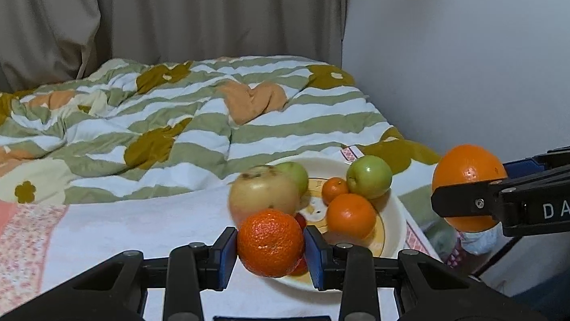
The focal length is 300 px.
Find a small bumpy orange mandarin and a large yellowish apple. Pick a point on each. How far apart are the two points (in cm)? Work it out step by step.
Small bumpy orange mandarin: at (270, 243), depth ≈ 13.7 cm
Large yellowish apple: at (263, 195), depth ≈ 27.9 cm
Offset in the image plane ≈ 1.1 cm
Depth offset = 27.9 - 13.7 = 14.2 cm
Distance = sqrt(offset in the image plane^2 + depth offset^2) = sqrt(1.1^2 + 14.2^2) = 14.2 cm
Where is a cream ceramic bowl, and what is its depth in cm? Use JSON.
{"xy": [394, 219], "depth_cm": 33.4}
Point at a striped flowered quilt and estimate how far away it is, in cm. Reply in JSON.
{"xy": [175, 123], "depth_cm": 83.4}
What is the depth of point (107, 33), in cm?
110.7
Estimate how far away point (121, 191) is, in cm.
64.9
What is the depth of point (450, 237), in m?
0.639
